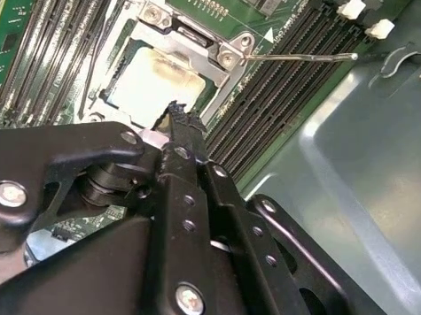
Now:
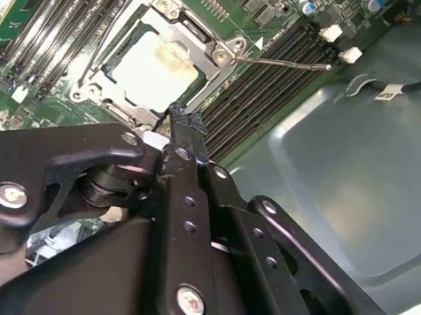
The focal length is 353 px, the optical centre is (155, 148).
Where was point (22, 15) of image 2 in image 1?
[3, 57]
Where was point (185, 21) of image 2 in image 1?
[180, 28]
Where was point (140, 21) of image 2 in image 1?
[130, 38]
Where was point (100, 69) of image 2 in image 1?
[98, 97]
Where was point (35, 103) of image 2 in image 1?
hidden
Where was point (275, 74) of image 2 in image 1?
[293, 67]
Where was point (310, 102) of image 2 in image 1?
[341, 89]
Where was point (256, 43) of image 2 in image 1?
[265, 36]
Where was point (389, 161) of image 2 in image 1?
out of view
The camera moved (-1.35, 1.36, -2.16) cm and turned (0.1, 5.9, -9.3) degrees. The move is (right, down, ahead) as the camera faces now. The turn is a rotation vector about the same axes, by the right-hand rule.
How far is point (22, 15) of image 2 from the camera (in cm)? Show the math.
In image 1: (3, 57)
Lens distortion: small
With the camera's turn undone = (3, 57) rotated by (-0.1, -5.9, 9.3) degrees = (-24, 26)
Parallax in x = -24 - 22 = -46 px
Pixels from centre = -24 - 155 = -179 px
Depth = (focal length * move right - pixels from centre * move ahead) / parallax = (353 * (-1.35) - (-179) * (-2.16)) / (-46) = (-476.55 - 386.64) / (-46) = -863.19 / (-46) = 18.8 cm
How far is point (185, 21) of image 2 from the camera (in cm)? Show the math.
In image 1: (180, 28)
Lens distortion: small
With the camera's turn undone = (180, 28) rotated by (-0.1, -5.9, 9.3) degrees = (163, 32)
Parallax in x = 163 - 185 = -22 px
Pixels from centre = 163 - 155 = 8 px
Depth = (focal length * move right - pixels from centre * move ahead) / parallax = (353 * (-1.35) - 8 * (-2.16)) / (-22) = (-476.55 - (-17.28)) / (-22) = -459.27 / (-22) = 20.9 cm
